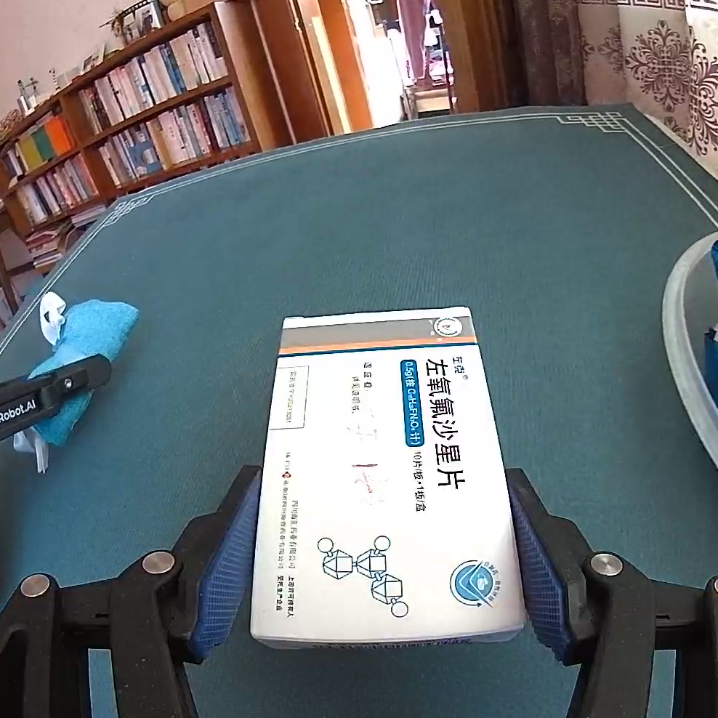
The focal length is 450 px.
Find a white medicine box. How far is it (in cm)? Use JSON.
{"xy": [385, 522], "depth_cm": 10.0}
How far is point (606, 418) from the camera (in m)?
0.18
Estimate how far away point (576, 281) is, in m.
0.24
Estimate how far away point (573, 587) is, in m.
0.07
